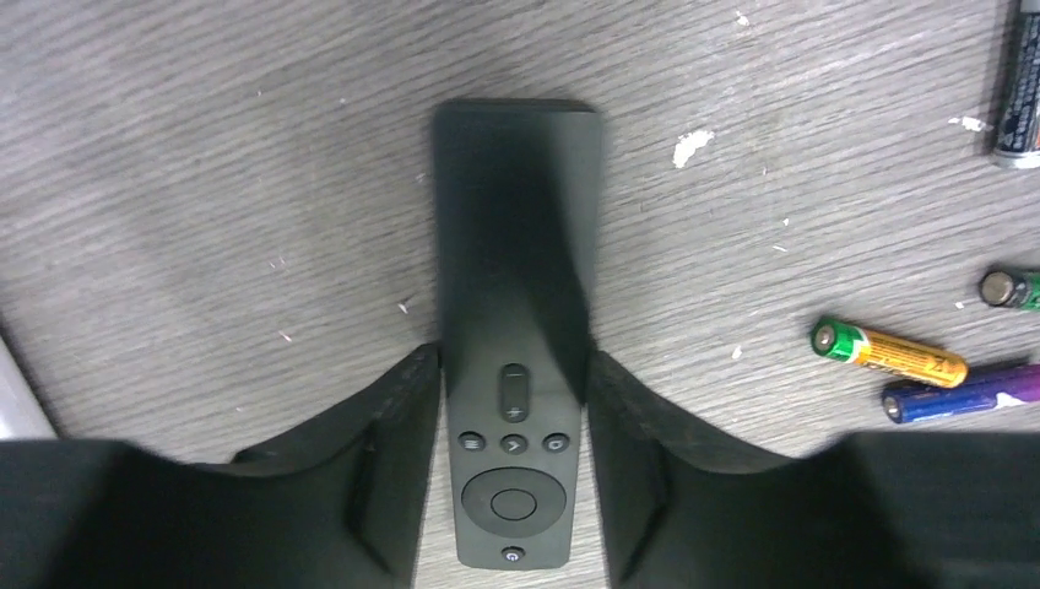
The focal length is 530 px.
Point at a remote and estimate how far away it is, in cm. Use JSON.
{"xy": [518, 150], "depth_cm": 11.4}
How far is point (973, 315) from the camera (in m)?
0.147
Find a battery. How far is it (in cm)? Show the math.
Location: (850, 344)
Edge pixels: (811, 333), (964, 376)
Apparent span = sqrt((964 - 811)^2 + (376 - 333)^2) = 159 px
True span ≈ 4.4 cm
Distance = focal length * true span / apparent span = 530 * 4.4 / 159 = 14.7 cm
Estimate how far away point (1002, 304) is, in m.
0.139
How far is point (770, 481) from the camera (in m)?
0.043
